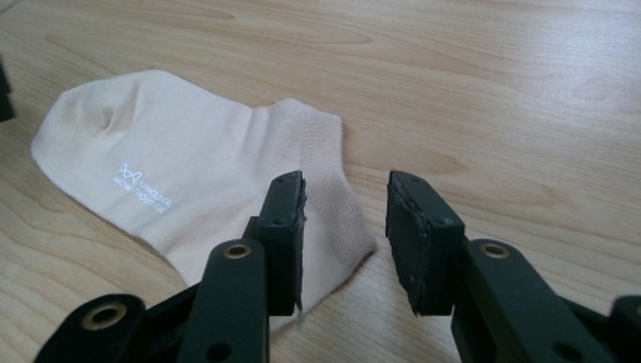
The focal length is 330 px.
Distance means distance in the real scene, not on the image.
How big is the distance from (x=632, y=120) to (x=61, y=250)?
9.71 inches

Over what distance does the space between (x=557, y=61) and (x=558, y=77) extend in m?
0.01

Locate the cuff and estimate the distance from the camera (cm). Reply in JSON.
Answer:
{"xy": [333, 197], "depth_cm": 12.1}

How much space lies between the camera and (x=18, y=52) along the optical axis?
0.806 ft

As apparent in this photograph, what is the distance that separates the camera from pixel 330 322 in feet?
0.36

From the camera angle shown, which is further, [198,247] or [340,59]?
[340,59]

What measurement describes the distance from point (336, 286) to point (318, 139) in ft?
0.20

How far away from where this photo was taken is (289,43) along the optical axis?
7.58 inches

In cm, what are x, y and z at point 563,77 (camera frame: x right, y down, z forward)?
(10.8, -4.6, 14.5)

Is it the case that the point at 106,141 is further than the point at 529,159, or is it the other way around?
the point at 106,141

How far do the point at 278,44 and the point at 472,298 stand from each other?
0.17 meters

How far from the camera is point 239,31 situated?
0.21 metres

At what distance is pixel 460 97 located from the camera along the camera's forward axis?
5.89 inches

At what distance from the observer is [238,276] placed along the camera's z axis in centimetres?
6.2

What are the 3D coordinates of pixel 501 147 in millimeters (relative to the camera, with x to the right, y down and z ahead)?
(74, -14, 133)

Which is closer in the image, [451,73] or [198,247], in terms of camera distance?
[198,247]

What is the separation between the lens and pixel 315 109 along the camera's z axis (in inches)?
6.09

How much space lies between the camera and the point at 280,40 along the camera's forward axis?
7.69 inches
